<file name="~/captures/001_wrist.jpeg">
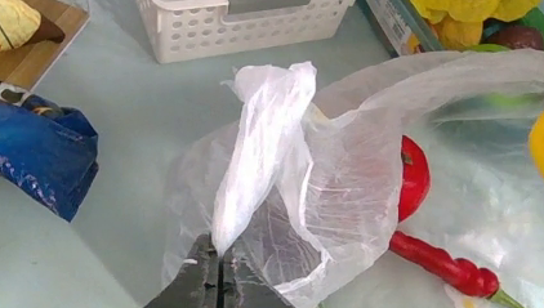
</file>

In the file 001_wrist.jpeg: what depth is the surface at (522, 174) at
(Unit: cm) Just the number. 53.1
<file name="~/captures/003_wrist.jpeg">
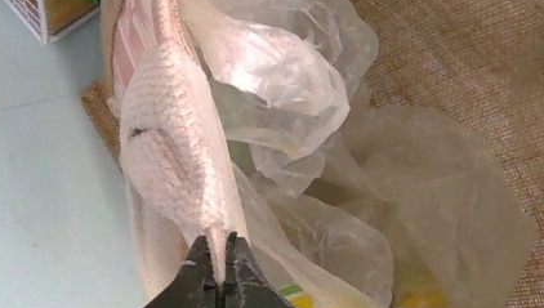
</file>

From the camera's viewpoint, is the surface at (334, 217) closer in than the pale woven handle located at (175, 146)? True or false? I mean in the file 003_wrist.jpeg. false
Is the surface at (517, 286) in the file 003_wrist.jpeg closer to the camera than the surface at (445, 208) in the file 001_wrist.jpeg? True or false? true
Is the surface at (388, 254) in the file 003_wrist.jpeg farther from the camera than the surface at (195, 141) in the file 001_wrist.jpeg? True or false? false
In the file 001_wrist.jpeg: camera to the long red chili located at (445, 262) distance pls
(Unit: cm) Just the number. 43.9
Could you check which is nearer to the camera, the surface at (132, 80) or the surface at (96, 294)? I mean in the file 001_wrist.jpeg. surface at (96, 294)
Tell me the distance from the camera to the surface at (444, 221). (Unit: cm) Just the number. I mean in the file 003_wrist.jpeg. 31.8
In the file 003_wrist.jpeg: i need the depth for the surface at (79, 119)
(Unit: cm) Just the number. 34.2
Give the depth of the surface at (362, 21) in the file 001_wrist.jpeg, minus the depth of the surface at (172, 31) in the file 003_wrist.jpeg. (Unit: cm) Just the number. 48.9
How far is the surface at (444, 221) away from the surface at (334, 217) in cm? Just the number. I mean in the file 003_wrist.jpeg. 6.3
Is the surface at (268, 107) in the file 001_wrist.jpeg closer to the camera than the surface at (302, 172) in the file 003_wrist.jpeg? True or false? true
